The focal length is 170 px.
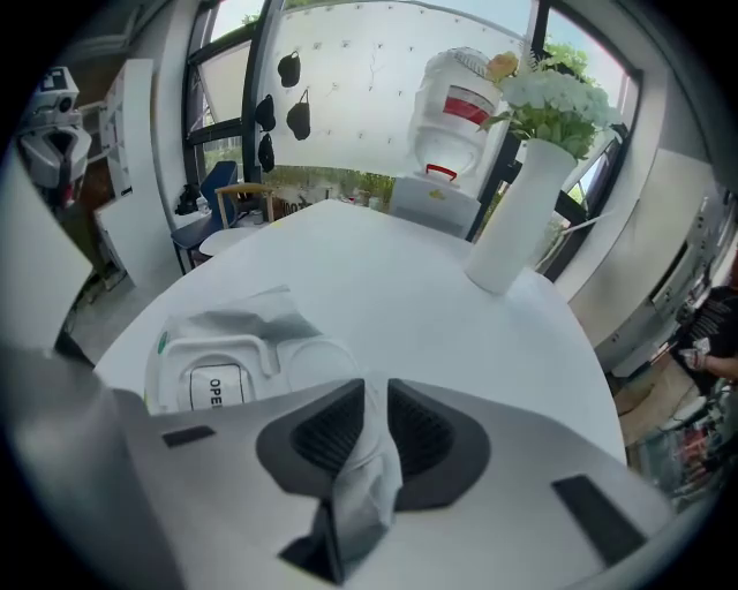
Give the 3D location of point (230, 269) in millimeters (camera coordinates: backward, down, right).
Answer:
(-197, -32, -196)

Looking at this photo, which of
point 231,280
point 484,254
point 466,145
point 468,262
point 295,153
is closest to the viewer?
point 231,280

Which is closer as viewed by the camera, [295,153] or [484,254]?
[484,254]

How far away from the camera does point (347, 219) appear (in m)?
0.378

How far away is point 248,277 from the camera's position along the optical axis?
0.640ft

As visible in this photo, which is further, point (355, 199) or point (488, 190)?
point (355, 199)

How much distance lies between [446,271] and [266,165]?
152.4cm

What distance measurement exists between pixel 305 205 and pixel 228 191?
1.532 feet

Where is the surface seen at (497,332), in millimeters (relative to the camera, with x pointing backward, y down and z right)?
(-211, 56, 174)

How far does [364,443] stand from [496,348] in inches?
7.49

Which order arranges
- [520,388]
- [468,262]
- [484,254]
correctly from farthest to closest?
[468,262]
[484,254]
[520,388]

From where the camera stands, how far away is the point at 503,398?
0.143m

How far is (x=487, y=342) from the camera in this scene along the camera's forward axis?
194mm

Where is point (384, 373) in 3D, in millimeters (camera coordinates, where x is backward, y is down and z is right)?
(-146, 72, 10)

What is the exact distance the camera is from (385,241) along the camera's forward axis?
13.04 inches

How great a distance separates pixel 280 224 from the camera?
310mm

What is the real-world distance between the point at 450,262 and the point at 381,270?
0.517ft

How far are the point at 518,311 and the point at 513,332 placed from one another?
0.067 m

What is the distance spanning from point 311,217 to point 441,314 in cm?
32.7

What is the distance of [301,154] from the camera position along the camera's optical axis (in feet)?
3.256

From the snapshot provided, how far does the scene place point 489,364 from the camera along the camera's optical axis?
171 millimetres

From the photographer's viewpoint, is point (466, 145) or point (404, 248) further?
point (466, 145)

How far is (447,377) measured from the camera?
154mm
